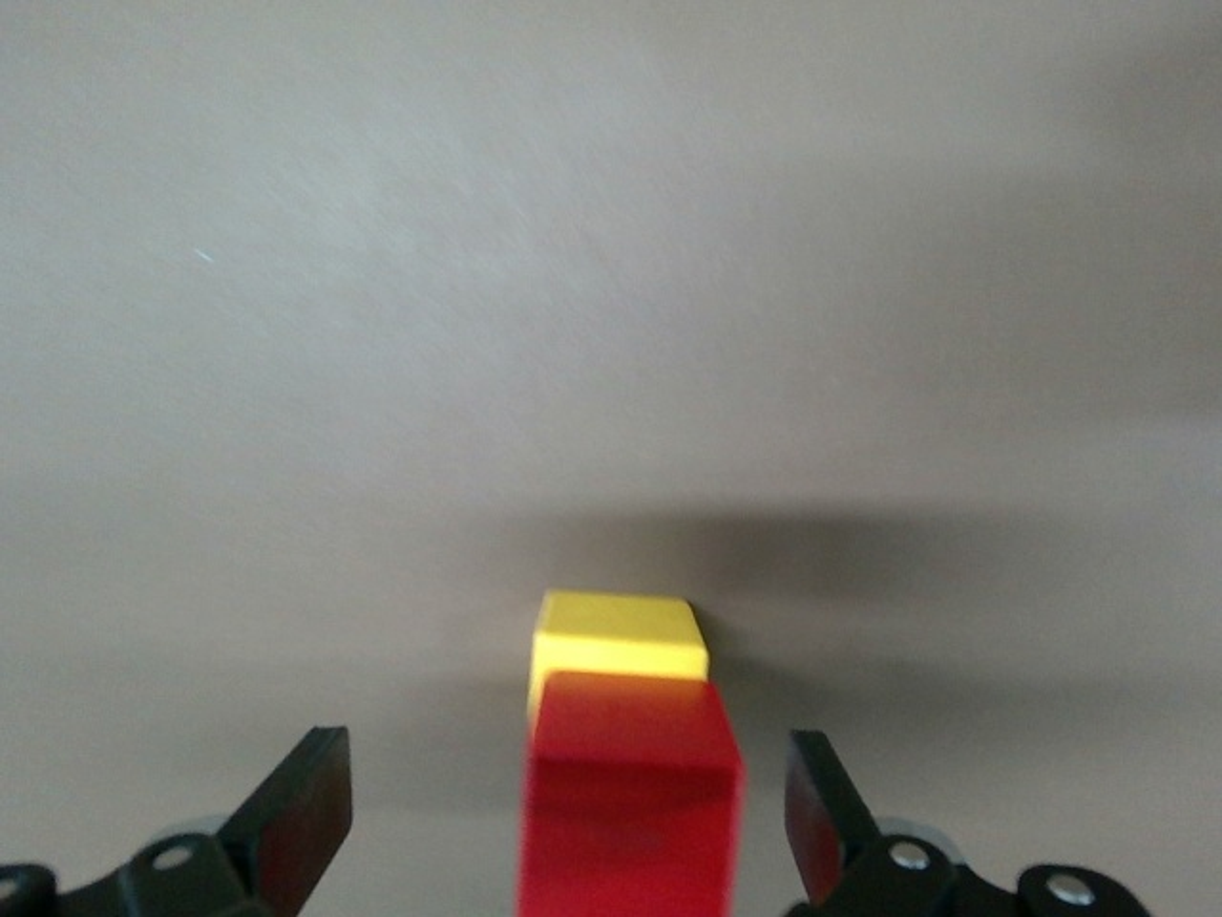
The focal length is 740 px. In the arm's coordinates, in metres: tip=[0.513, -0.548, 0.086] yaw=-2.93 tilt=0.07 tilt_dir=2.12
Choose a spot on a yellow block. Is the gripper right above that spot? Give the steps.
Yellow block: at (587, 631)
Where the gripper would land: (572, 721)
Gap right in the picture ≈ 0.002 m
Gap up in the picture ≈ 0.007 m
Picture right, in the arm's axes = (cos(yaw), sin(yaw)) = (cos(-2.93), sin(-2.93)) = (-0.978, -0.210)
Picture up, in the arm's axes = (-sin(yaw), cos(yaw)) = (0.210, -0.978)
Move = gap right · picture right + gap up · picture up = 0.002 · (-0.978, -0.210) + 0.007 · (0.210, -0.978) = (0.000, -0.007) m
Target = tip + move = (0.513, -0.548) + (0.000, -0.007) = (0.513, -0.555) m
Length of the move = √(0.000² + (-0.007)²) = 0.007 m
Lined up (within 0.02 m)? 0.007 < 0.02, so yes
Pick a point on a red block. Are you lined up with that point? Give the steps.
Red block: at (634, 768)
Where the gripper would land: (572, 721)
Gap right in the picture ≈ 0.014 m
Gap up in the picture ≈ -0.006 m
Picture right, in the arm's axes = (cos(yaw), sin(yaw)) = (cos(-2.93), sin(-2.93)) = (-0.978, -0.210)
Picture up, in the arm's axes = (-sin(yaw), cos(yaw)) = (0.210, -0.978)
Move = gap right · picture right + gap up · picture up = 0.014 · (-0.978, -0.210) + (-0.006) · (0.210, -0.978) = (-0.015, 0.003) m
Target = tip + move = (0.513, -0.548) + (-0.015, 0.003) = (0.498, -0.545) m
Length of the move = √((-0.015)² + 0.003²) = 0.015 m
Lined up (within 0.02 m)? 0.015 < 0.02, so yes
